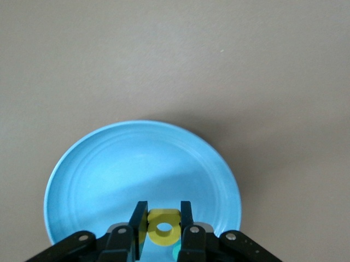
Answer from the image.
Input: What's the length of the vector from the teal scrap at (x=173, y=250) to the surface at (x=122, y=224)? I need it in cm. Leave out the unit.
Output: 13.8
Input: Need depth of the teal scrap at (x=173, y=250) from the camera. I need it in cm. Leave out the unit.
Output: 23.9
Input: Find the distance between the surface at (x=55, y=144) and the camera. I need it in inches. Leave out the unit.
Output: 8.8
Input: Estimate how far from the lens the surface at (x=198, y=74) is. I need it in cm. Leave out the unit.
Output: 21.3
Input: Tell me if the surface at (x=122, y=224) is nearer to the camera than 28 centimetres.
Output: Yes
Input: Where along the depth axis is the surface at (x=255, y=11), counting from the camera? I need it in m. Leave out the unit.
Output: 0.203
